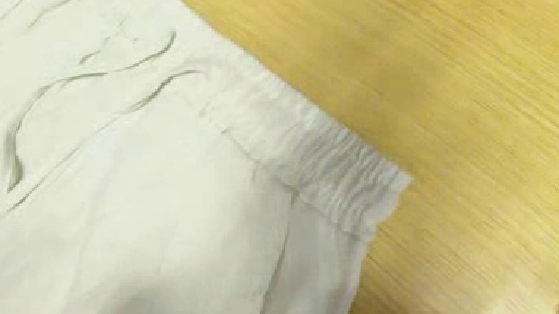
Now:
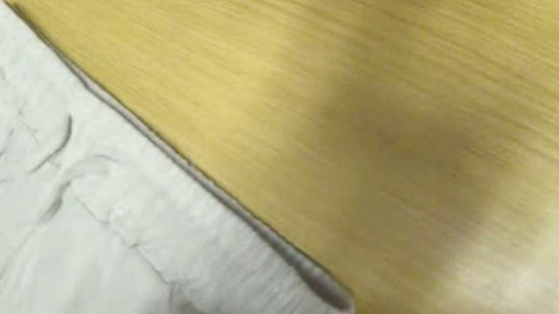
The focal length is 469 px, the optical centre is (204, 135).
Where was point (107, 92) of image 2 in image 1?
[202, 22]
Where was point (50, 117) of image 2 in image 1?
[153, 29]
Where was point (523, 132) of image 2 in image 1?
[517, 98]
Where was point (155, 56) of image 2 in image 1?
[249, 3]
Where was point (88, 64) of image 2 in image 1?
[186, 0]
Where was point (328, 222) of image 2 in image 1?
[369, 137]
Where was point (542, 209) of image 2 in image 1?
[525, 153]
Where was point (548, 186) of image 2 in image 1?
[531, 137]
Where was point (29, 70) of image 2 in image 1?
out of view
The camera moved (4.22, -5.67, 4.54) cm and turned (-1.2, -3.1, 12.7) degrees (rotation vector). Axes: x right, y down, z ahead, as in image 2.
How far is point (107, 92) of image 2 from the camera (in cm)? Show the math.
Match in image 1: (202, 22)
Lens distortion: too large to triangulate
Depth ≈ 22.0 cm
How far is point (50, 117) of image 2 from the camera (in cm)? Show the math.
Match in image 1: (153, 29)
Lens distortion: too large to triangulate
Depth ≈ 22.3 cm
